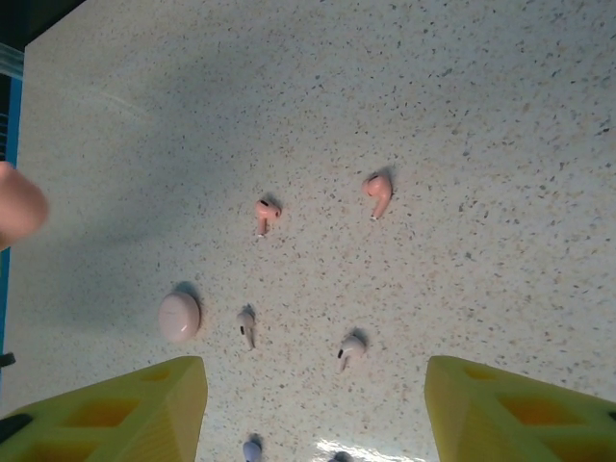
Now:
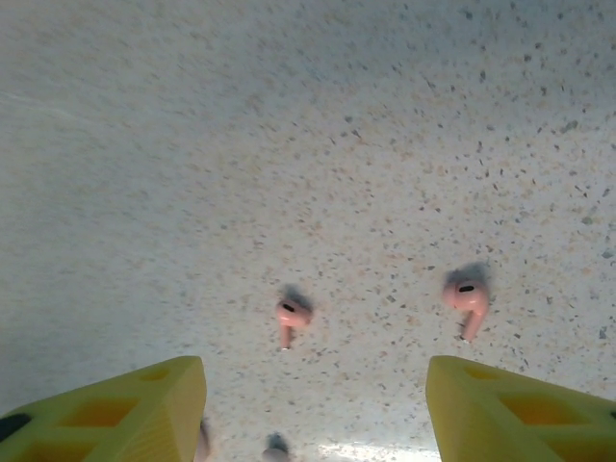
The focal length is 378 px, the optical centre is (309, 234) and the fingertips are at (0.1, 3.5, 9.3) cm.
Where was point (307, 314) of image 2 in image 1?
[277, 210]
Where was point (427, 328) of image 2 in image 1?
[354, 214]
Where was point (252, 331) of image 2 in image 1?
[241, 228]
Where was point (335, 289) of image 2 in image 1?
[298, 193]
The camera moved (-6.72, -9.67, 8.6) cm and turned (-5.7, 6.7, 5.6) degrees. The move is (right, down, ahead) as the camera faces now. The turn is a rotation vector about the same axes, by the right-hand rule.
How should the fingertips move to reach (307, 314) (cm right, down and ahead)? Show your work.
Match in image 1: (277, 210)
Lens distortion: small
With the camera's turn undone = (277, 210) rotated by (5.7, -6.7, -5.6) degrees = (227, 177)
Disparity in y = 177 - 314 = -137 px
Pixels from centre = 177 - 234 = -57 px
Depth = (focal length * move down - pixels from centre * move ahead) / disparity = (378 * (-9.67) - (-57) * 8.6) / (-137) = (-3655.26 - (-490.2)) / (-137) = -3165.06 / (-137) = 23.1 cm
Right of the camera = (x - centre x) * depth / focal length = (307 - 309) * 23.1 / 378 = -0.1 cm
Down from the camera = (y - centre y) * depth / focal length = (314 - 234) * 23.1 / 378 = 4.9 cm
Offset = (right, down, depth) - fingertips = (-0.1, 4.9, 23.1) - (0.1, 3.5, 9.3) = (-0.2, 1.4, 13.8) cm
Would closing now pinch that exact spot? no
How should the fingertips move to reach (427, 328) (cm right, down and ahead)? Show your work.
Match in image 1: (354, 214)
Lens distortion: small
With the camera's turn undone = (354, 214) rotated by (5.7, -6.7, -5.6) degrees = (306, 174)
Disparity in y = 174 - 328 = -154 px
Pixels from centre = 174 - 234 = -60 px
Depth = (focal length * move down - pixels from centre * move ahead) / disparity = (378 * (-9.67) - (-60) * 8.6) / (-154) = (-3655.26 - (-516)) / (-154) = -3139.26 / (-154) = 20.4 cm
Right of the camera = (x - centre x) * depth / focal length = (427 - 309) * 20.4 / 378 = 6.4 cm
Down from the camera = (y - centre y) * depth / focal length = (328 - 234) * 20.4 / 378 = 5.1 cm
Offset = (right, down, depth) - fingertips = (6.4, 5.1, 20.4) - (0.1, 3.5, 9.3) = (6.3, 1.6, 11.1) cm
Would closing now pinch that exact spot? no
